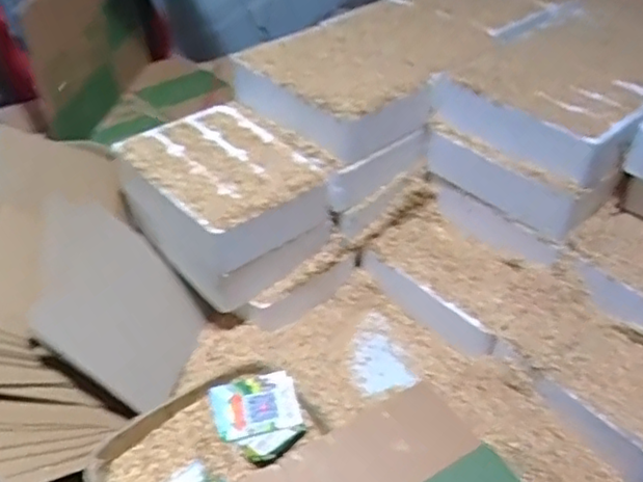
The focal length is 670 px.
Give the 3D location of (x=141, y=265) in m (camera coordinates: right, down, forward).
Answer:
(-0.238, 0.032, 0.887)

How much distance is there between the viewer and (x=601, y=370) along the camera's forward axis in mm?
814

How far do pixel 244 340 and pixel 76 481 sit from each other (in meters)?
0.261

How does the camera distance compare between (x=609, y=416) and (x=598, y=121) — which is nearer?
(x=609, y=416)

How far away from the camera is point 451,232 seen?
999 mm

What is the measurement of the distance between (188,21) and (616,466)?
1705 millimetres

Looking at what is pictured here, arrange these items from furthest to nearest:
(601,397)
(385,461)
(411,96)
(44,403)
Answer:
(411,96) → (601,397) → (44,403) → (385,461)

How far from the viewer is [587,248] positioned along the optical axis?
882mm

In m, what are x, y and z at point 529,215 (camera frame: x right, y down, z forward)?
(0.293, -0.036, 0.934)

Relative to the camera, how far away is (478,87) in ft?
3.088

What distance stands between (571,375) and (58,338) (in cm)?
60.0

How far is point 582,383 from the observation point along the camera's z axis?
31.37 inches

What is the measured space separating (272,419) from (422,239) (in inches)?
15.00

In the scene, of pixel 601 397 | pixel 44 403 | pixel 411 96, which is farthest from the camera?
pixel 411 96

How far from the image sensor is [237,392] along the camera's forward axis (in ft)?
2.450

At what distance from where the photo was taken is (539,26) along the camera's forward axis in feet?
3.571

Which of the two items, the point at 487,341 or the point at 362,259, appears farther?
the point at 362,259

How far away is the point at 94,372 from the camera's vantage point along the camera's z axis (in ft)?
2.465

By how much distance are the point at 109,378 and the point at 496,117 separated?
1.984 feet

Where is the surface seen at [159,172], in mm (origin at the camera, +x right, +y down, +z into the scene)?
(-203, -85, 840)

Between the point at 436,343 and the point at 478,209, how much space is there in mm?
203

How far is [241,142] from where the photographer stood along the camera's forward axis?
91.3cm
